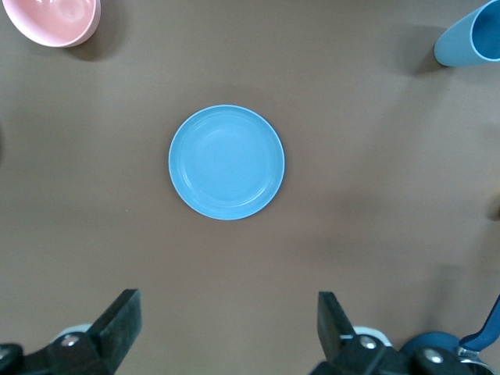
From the end effector's own viewpoint, up or down to point at the round mid-blue plate located at (x=226, y=155)?
Up.
Relative to the gripper, how far over to the left or right is the round mid-blue plate located at (x=226, y=155)?
3.0 centimetres left.
Checking: how far is the round mid-blue plate located at (x=226, y=155) from my camera right now?
Roughly 53.4 centimetres.
